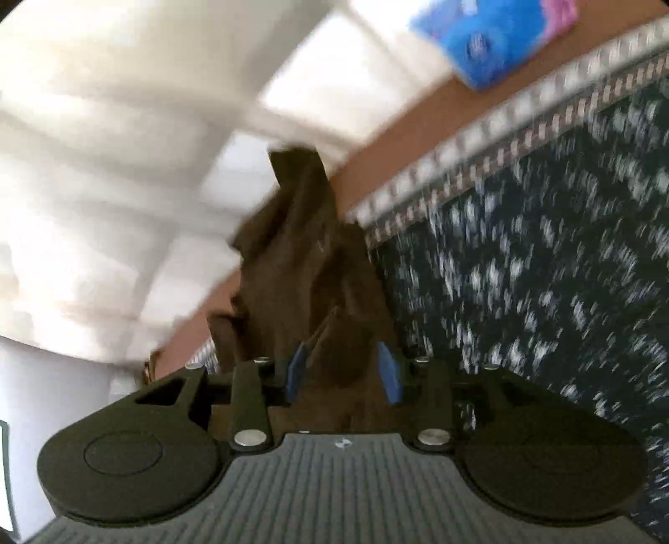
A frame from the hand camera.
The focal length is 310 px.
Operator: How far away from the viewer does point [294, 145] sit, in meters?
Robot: Along the camera's viewing axis, point [294, 145] is 0.33 meters out.
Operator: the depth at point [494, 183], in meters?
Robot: The depth of point [494, 183] is 0.17 meters.
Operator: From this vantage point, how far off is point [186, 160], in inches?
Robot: The camera is separated from point [186, 160] by 13 inches.
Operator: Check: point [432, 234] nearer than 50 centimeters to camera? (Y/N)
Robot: Y
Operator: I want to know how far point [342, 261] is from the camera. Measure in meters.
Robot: From the lens, point [342, 261] is about 0.25 meters away.
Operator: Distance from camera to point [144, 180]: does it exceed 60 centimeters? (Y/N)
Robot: N
